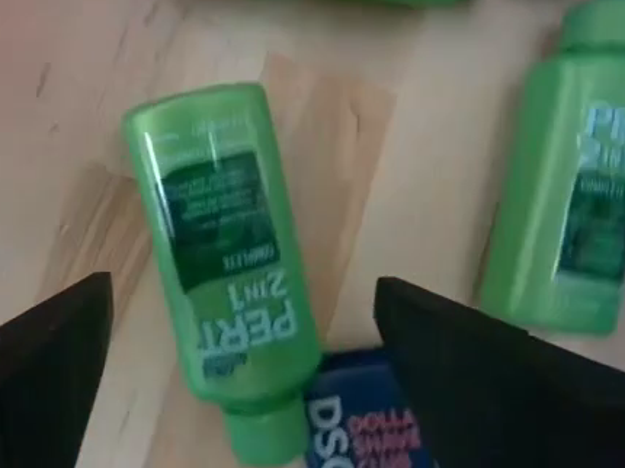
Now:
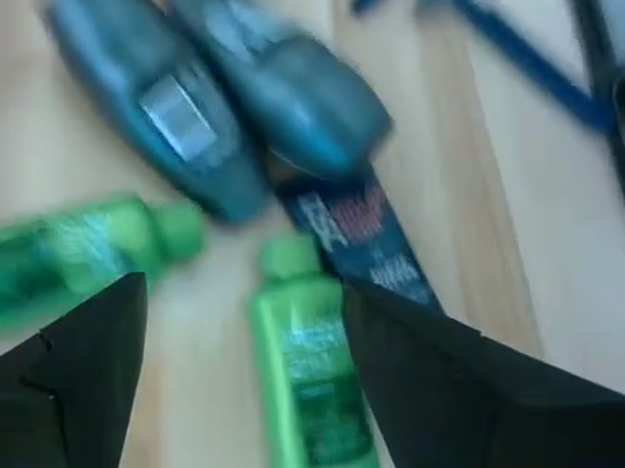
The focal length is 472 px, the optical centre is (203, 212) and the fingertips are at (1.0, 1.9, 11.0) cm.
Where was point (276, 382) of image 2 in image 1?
[544, 163]
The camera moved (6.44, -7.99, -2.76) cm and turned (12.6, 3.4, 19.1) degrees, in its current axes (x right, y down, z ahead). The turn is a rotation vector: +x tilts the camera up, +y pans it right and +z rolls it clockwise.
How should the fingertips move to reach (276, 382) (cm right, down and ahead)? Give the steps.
In image 1: (544, 163)
Lens distortion: small
Without the rotation = (544, 163) rotated by (-12.6, -3.4, -19.1) degrees = (481, 167)
Disparity in y = 167 - 382 = -215 px
Pixels from centre = 167 - 212 = -45 px
Depth = (focal length * move down - pixels from centre * move ahead) / disparity = (472 * (-7.99) - (-45) * (-2.76)) / (-215) = (-3771.28 - 124.2) / (-215) = -3895.48 / (-215) = 18.1 cm
Right of the camera = (x - centre x) * depth / focal length = (276 - 203) * 18.1 / 472 = 2.8 cm
Down from the camera = (y - centre y) * depth / focal length = (382 - 212) * 18.1 / 472 = 6.5 cm
Offset = (right, down, depth) - fingertips = (2.8, 6.5, 18.1) - (1.0, 1.9, 11.0) = (1.8, 4.6, 7.1) cm
Is that point where the fingertips would close? no
